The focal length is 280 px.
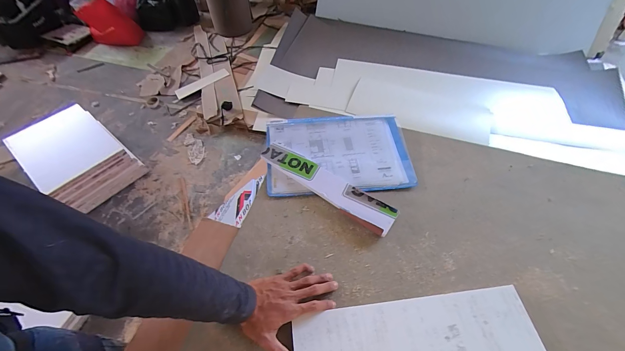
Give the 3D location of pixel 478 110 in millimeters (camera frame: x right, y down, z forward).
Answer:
(1109, -435, 1841)

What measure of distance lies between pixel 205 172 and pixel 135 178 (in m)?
0.372

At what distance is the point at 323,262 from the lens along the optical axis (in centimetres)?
55.5

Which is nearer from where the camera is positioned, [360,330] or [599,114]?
[360,330]

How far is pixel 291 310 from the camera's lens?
18.28 inches

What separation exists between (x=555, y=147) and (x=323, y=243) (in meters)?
1.905

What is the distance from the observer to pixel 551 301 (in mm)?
518

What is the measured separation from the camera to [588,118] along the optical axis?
70.28 inches

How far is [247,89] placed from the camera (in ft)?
6.302

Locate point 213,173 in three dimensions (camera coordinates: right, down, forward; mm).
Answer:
(-584, -11, 1615)

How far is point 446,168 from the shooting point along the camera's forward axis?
680 millimetres

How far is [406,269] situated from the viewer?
54.9 centimetres

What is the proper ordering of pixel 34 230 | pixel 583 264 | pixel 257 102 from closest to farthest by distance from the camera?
pixel 34 230
pixel 583 264
pixel 257 102

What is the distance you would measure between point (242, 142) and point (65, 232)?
1558mm

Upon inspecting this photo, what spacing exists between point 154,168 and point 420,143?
150.1 cm

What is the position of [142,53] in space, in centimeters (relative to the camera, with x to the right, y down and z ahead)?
(-140.1, -100.5, 227.0)

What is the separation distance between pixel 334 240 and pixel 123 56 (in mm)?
2584

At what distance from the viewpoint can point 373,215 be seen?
587 mm

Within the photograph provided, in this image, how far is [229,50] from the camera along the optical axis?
2284 millimetres

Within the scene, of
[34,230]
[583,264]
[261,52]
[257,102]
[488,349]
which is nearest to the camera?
[34,230]

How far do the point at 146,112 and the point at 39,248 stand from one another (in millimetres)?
1943

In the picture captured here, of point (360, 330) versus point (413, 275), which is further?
point (413, 275)
